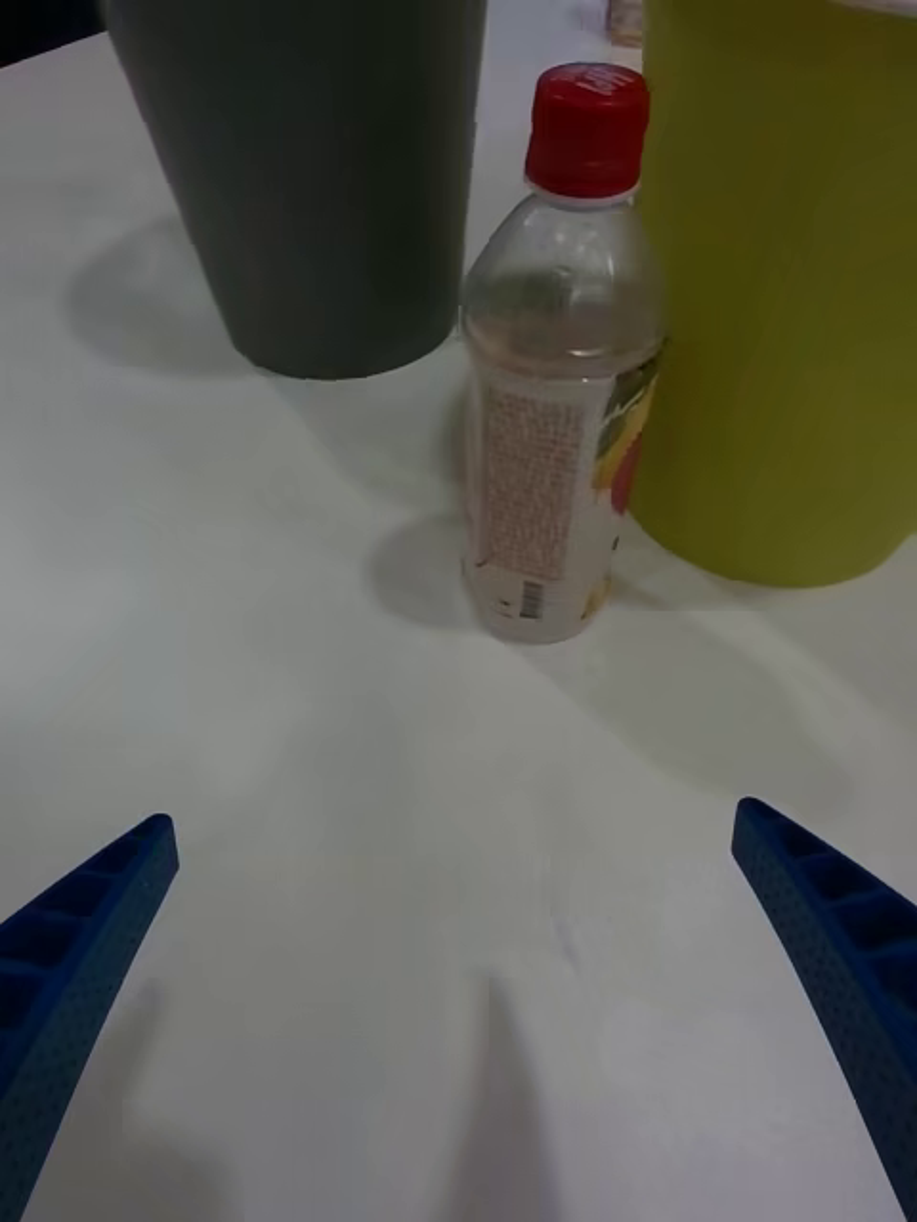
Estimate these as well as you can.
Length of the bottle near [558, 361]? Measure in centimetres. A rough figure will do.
About 21 cm
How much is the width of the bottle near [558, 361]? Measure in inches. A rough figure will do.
About 2 in
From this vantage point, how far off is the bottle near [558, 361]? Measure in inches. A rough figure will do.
About 9 in
